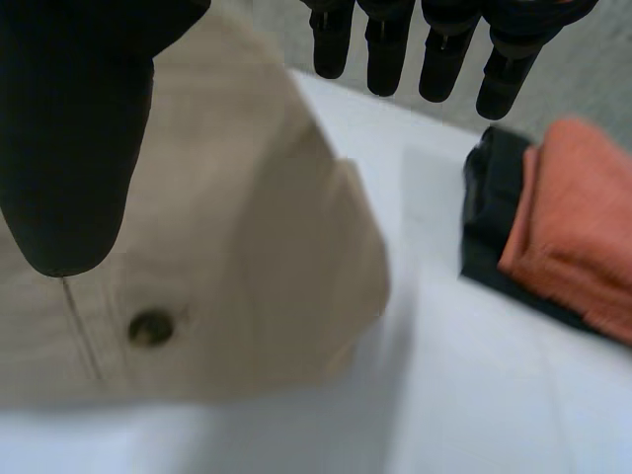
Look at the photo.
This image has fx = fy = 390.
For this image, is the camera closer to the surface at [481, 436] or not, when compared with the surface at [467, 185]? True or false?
True

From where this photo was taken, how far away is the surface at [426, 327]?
27.4 centimetres

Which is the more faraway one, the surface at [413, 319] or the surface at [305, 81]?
The surface at [305, 81]

